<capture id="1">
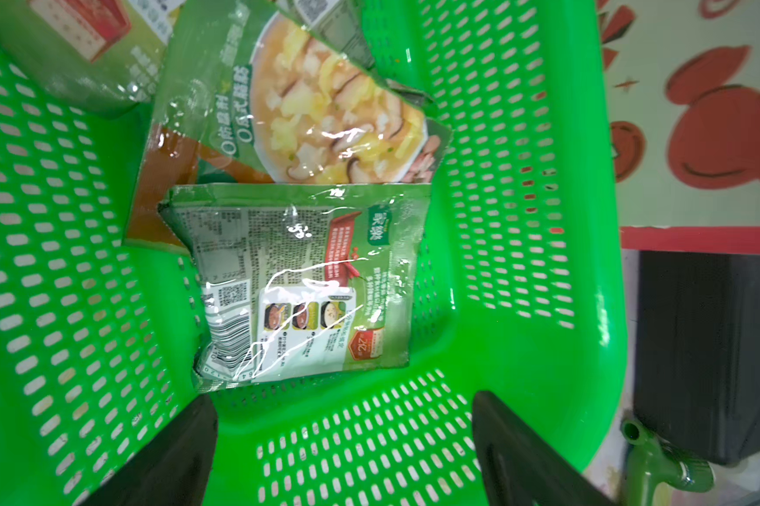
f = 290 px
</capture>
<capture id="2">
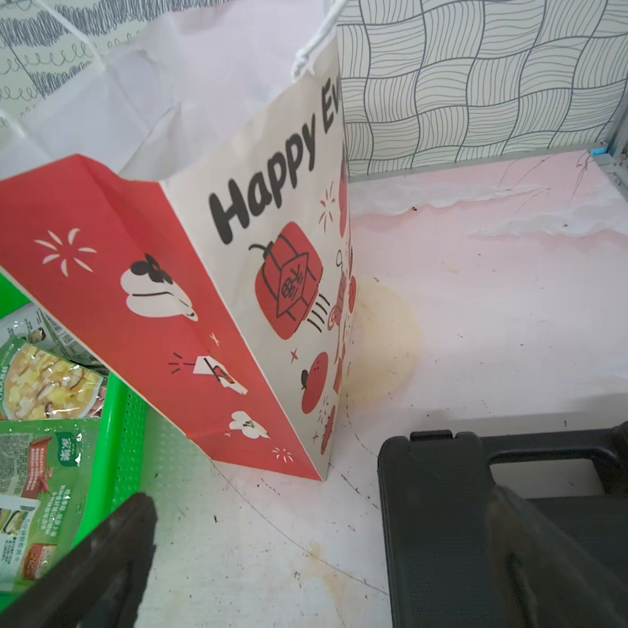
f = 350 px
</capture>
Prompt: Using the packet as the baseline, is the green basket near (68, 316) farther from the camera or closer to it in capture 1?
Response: closer

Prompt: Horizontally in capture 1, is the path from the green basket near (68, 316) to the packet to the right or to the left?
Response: right

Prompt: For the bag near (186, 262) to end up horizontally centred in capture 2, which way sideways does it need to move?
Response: right

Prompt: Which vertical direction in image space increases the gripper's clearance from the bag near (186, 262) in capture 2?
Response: down

